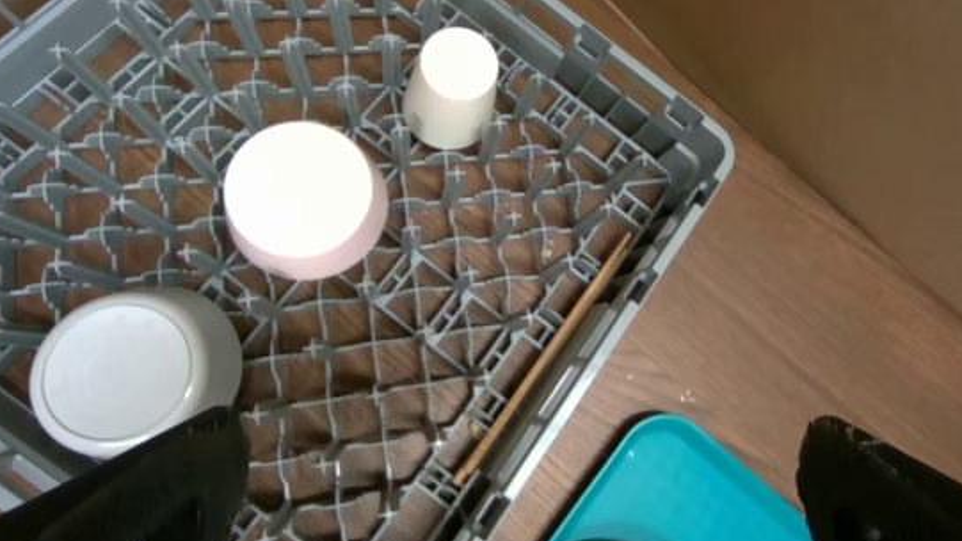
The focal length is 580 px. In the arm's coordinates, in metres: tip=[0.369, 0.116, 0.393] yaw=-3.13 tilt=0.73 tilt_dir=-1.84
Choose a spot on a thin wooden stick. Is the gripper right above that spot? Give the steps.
Thin wooden stick: pixel (609, 267)
Spot straight below the gripper: (410, 387)
Error right in the image ≈ 0.166 m
Error up in the image ≈ 0.102 m
Image right, in the arm's axes = (cos(yaw), sin(yaw)) = (cos(-3.13), sin(-3.13)) = (-1.000, -0.012)
Image up, in the arm's axes = (-sin(yaw), cos(yaw)) = (0.012, -1.000)
Move = error right * image right + error up * image up = 0.166 * (-1.000, -0.012) + 0.102 * (0.012, -1.000) = (-0.165, -0.104) m
Target = tip + move = (0.369, 0.116) + (-0.165, -0.104) = (0.204, 0.012) m
Distance to move = sqrt((-0.165)^2 + (-0.104)^2) = 0.195 m
Lined up (within 0.02 m)? 0.195 >= 0.02, so no
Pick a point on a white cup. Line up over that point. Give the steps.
White cup: pixel (304, 185)
Spot straight below the gripper: (410, 387)
Error right in the image ≈ -0.082 m
Error up in the image ≈ 0.137 m
Image right, in the arm's axes = (cos(yaw), sin(yaw)) = (cos(-3.13), sin(-3.13)) = (-1.000, -0.012)
Image up, in the arm's axes = (-sin(yaw), cos(yaw)) = (0.012, -1.000)
Move = error right * image right + error up * image up = -0.082 * (-1.000, -0.012) + 0.137 * (0.012, -1.000) = (0.084, -0.136) m
Target = tip + move = (0.369, 0.116) + (0.084, -0.136) = (0.453, -0.020) m
Distance to move = sqrt(0.084^2 + (-0.136)^2) = 0.160 m
Lined up to begin with (within 0.02 m)? 0.160 >= 0.02, so no
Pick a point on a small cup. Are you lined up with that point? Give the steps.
Small cup: pixel (450, 89)
Spot straight below the gripper: (410, 387)
Error right in the image ≈ 0.013 m
Error up in the image ≈ 0.210 m
Image right, in the arm's axes = (cos(yaw), sin(yaw)) = (cos(-3.13), sin(-3.13)) = (-1.000, -0.012)
Image up, in the arm's axes = (-sin(yaw), cos(yaw)) = (0.012, -1.000)
Move = error right * image right + error up * image up = 0.013 * (-1.000, -0.012) + 0.210 * (0.012, -1.000) = (-0.010, -0.210) m
Target = tip + move = (0.369, 0.116) + (-0.010, -0.210) = (0.359, -0.094) m
Distance to move = sqrt((-0.010)^2 + (-0.210)^2) = 0.210 m
Lined up (within 0.02 m)? 0.210 >= 0.02, so no
